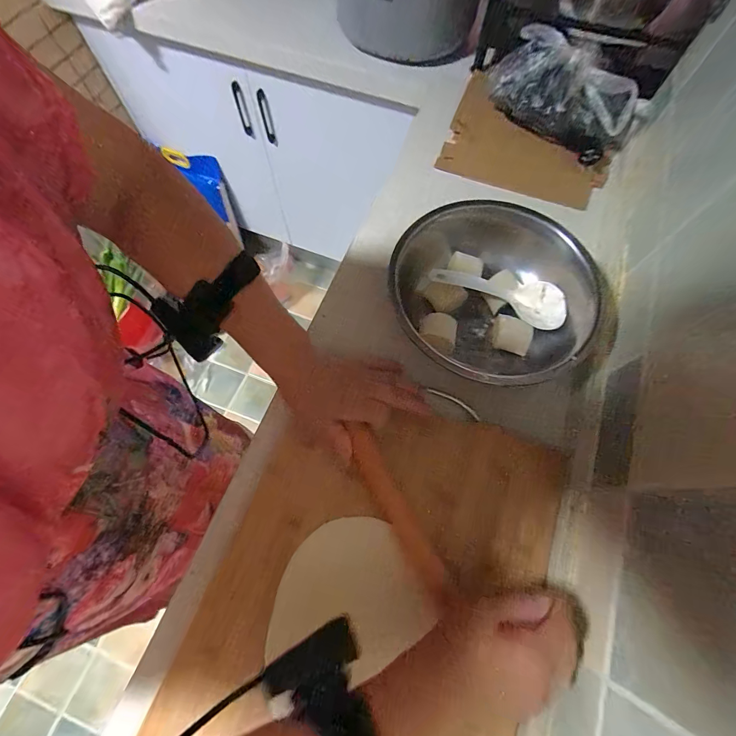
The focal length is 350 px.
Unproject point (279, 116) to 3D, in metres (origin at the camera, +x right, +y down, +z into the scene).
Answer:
(-0.228, -0.642, 0.901)

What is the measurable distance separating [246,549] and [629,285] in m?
0.606

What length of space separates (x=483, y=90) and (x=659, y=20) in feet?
1.139

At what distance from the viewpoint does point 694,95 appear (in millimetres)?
507

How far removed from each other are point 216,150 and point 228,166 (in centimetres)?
5.1

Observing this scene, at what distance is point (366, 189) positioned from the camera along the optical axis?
1048mm

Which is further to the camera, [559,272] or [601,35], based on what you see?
[601,35]

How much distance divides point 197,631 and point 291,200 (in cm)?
115.9

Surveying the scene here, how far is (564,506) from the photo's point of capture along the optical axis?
0.383 metres

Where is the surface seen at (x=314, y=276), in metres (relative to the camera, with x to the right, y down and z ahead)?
(-0.233, -0.394, 1.522)

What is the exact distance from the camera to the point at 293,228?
49.96 inches

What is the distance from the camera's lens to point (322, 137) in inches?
36.30

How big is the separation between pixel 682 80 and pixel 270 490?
2.749 ft

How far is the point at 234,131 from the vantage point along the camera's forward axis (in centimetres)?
99.4

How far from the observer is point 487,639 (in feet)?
0.963

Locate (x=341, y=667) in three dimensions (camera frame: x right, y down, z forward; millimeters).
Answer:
(-20, 221, 261)

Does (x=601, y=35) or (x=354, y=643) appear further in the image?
(x=601, y=35)

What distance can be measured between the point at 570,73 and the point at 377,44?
0.432 m

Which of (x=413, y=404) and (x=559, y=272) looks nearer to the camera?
(x=413, y=404)

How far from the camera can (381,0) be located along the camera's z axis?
25.57 inches

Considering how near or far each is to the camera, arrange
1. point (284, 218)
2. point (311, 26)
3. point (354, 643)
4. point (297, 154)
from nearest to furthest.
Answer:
1. point (354, 643)
2. point (311, 26)
3. point (297, 154)
4. point (284, 218)

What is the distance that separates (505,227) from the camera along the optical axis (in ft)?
1.592

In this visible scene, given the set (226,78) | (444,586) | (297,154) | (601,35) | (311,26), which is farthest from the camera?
(297,154)
